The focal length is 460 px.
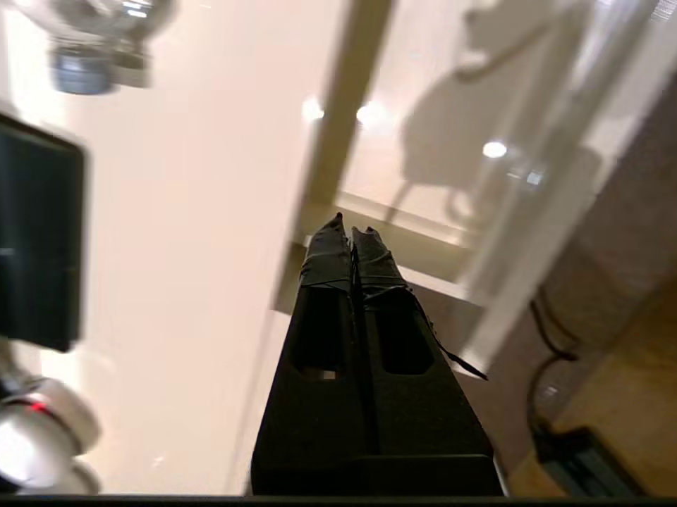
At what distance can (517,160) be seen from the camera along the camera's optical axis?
0.367 metres

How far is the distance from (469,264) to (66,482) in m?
0.567

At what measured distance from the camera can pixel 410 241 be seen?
1.280 feet

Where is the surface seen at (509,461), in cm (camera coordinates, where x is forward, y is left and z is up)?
(99.4, -36.1, -44.3)

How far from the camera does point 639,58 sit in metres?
0.237

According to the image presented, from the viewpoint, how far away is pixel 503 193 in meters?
0.382

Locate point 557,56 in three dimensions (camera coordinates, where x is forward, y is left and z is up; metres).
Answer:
(0.327, -0.149, 0.135)

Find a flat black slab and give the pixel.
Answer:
[13,224]

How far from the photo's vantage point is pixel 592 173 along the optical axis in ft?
0.868

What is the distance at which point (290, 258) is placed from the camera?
0.321 metres

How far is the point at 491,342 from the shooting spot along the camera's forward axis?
332 millimetres

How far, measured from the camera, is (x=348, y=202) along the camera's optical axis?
41.7 centimetres
